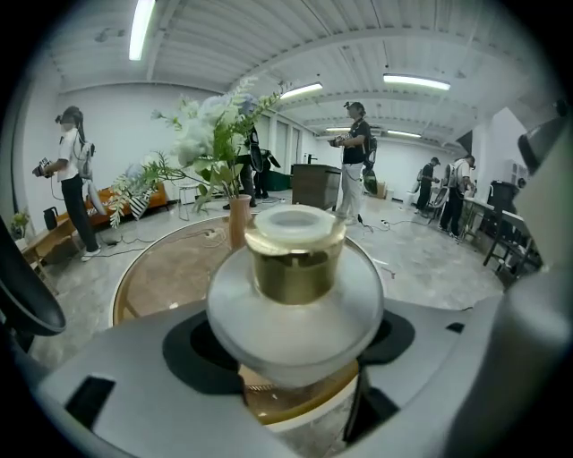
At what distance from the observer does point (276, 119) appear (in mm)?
3754

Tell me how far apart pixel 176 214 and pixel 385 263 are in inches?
108.86

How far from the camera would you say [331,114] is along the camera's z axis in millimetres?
3585

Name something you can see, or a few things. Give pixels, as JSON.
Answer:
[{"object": "gold collar", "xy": [294, 267]}, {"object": "pale lid", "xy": [294, 224]}]

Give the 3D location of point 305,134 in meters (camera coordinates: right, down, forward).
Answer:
(0.727, -3.881, 4.873)

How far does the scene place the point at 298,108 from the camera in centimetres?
328.1

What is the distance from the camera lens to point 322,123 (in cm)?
415.7

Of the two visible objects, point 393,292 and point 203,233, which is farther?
point 203,233

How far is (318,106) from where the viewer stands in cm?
310.2

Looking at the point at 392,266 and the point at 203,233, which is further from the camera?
the point at 203,233

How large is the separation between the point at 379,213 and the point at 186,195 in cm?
399.5

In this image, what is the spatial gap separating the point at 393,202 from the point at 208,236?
18.315ft

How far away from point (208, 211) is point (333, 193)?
77.63 inches

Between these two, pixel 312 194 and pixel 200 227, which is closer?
pixel 200 227

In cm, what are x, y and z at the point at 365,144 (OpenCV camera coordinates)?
(94.2, -102.6, 135.1)

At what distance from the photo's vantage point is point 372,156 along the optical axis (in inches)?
56.85

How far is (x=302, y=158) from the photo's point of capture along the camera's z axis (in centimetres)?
520.5

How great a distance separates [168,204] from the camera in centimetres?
224.3
